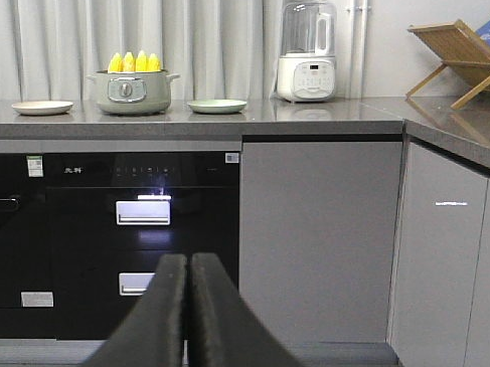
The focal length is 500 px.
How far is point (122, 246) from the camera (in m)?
1.557
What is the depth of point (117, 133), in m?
1.458
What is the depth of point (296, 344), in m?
1.624
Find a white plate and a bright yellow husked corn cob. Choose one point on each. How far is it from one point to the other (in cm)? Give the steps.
White plate: at (45, 107), depth ≈ 159.4 cm
Bright yellow husked corn cob: at (115, 65), depth ≈ 166.2 cm
Difference in the image plane ≈ 25.5 cm
Depth difference = 166.2 - 159.4 = 6.8 cm
Straight-line distance = sqrt(difference in the image plane^2 + depth difference^2) = sqrt(25.5^2 + 6.8^2) = 26.4 cm
